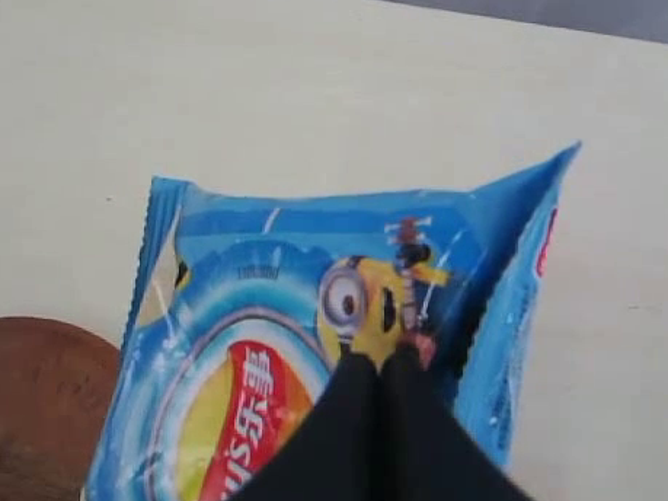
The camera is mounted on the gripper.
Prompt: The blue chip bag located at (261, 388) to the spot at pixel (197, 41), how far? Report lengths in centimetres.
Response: 31.8 cm.

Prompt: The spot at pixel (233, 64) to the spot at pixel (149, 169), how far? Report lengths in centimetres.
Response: 8.2 cm.

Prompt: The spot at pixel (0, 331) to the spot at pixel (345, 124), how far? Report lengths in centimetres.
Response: 19.9 cm.

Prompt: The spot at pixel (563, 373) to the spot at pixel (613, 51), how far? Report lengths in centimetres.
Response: 20.9 cm.

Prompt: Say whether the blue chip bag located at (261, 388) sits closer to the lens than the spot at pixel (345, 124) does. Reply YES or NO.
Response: YES.

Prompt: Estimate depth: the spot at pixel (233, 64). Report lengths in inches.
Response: 16.1 in.

